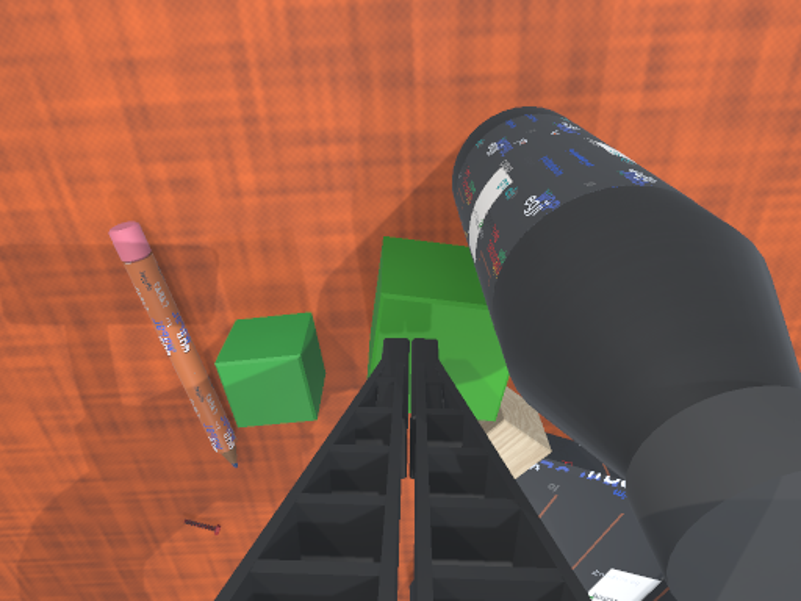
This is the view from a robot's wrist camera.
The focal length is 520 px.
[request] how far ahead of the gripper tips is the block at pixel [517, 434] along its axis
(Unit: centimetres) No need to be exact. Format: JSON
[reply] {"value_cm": 4}
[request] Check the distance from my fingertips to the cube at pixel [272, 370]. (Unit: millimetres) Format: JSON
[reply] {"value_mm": 62}
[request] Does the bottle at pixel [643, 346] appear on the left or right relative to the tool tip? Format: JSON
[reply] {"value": "right"}
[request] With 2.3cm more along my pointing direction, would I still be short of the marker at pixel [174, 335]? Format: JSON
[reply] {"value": true}
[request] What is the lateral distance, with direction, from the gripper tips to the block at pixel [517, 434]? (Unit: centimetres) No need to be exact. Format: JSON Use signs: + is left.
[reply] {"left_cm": -5}
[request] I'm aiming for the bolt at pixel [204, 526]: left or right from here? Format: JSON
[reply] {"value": "left"}
